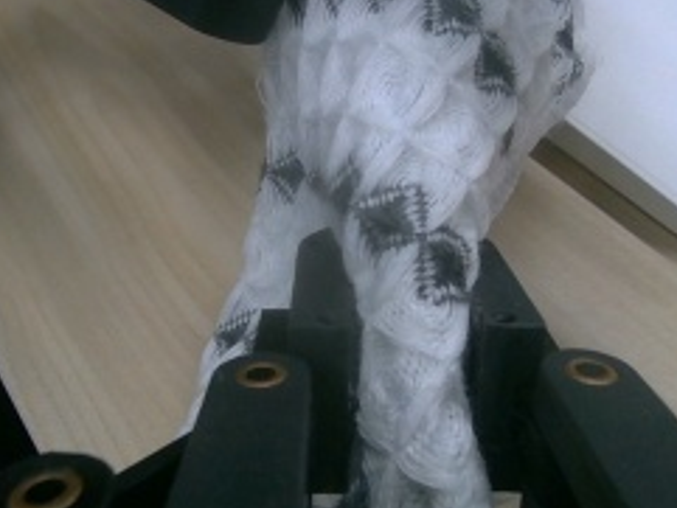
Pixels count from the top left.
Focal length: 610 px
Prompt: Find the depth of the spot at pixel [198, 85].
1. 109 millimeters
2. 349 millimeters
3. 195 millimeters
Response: 3

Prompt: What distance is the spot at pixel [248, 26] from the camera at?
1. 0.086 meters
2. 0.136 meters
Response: 1

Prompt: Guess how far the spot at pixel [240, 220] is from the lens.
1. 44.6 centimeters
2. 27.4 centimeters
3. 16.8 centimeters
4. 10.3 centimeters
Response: 3

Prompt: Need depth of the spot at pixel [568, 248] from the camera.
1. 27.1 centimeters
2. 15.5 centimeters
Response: 2

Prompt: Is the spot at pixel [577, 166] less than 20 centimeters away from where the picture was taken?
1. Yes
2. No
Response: 1

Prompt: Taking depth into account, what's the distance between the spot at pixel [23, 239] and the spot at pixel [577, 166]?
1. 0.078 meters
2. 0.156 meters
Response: 2

